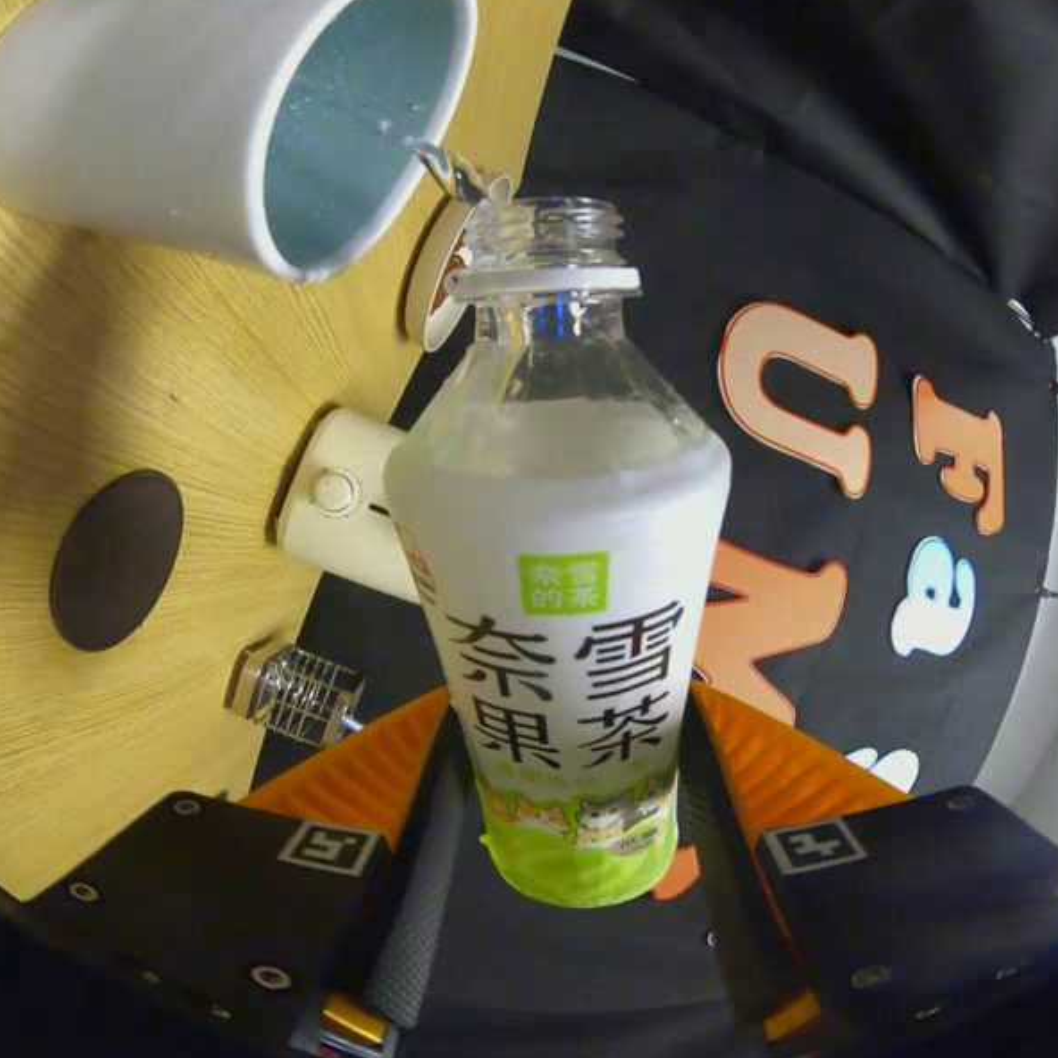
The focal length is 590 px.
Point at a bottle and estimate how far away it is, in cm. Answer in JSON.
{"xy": [563, 565], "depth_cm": 8.0}
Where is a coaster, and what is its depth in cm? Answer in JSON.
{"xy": [117, 560], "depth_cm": 18.3}
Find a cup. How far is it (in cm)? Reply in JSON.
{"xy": [224, 100], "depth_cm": 4.0}
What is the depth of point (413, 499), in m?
0.084
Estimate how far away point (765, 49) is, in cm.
68.7
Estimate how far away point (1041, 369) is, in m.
1.143
